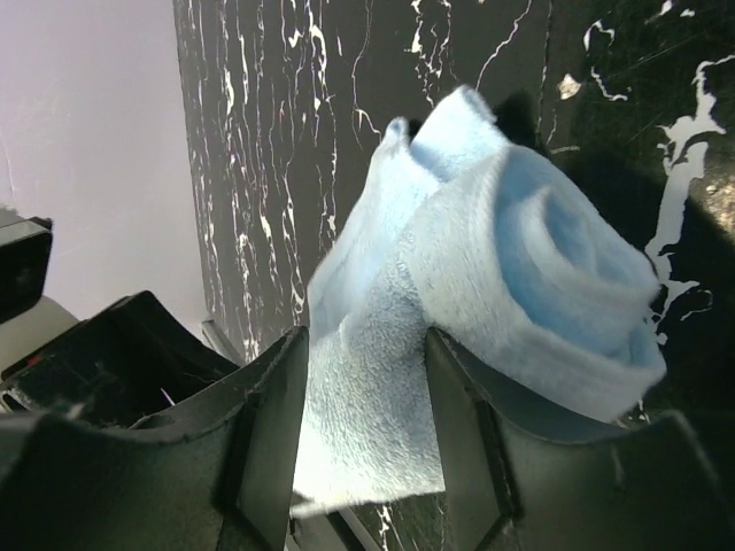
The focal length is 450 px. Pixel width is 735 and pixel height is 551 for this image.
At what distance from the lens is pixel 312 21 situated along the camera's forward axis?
0.252 m

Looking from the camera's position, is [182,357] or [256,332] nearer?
[182,357]

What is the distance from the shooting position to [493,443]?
7.3cm

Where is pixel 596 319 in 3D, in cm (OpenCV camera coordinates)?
(5.8, 1.0, 11.5)

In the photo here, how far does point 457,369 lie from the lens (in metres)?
0.106

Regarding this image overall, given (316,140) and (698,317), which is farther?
(316,140)

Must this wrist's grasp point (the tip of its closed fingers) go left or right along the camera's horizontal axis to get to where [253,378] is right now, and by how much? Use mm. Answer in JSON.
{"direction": "left", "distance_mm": 25}

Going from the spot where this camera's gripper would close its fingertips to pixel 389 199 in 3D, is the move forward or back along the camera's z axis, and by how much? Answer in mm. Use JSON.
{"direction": "forward", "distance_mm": 40}

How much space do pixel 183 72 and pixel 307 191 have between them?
0.402 meters

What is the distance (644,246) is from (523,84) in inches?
2.44

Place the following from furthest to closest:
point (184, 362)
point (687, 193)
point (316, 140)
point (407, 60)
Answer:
point (316, 140)
point (184, 362)
point (407, 60)
point (687, 193)

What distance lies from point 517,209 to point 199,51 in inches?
19.13

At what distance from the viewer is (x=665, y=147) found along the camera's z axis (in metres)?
0.107

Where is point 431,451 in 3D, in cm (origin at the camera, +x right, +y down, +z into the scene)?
(2.0, 5.7, 14.8)

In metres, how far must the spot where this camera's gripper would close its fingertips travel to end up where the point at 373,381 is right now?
0.015

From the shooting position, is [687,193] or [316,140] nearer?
[687,193]

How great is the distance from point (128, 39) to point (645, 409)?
707mm

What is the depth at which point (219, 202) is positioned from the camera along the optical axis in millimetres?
508

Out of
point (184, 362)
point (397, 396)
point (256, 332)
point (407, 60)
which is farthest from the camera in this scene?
point (256, 332)

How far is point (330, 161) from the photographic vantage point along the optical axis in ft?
0.853

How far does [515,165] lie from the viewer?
0.128 meters

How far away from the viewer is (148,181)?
0.641 meters

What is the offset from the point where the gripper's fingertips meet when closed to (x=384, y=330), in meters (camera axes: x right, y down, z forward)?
(0.006, -0.003, -0.001)

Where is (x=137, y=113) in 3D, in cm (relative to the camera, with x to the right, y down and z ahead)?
(-32.3, -23.1, 61.3)

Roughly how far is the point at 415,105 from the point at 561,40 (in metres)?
0.070

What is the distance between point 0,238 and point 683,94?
227 mm

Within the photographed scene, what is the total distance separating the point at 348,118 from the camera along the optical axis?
23.4 cm
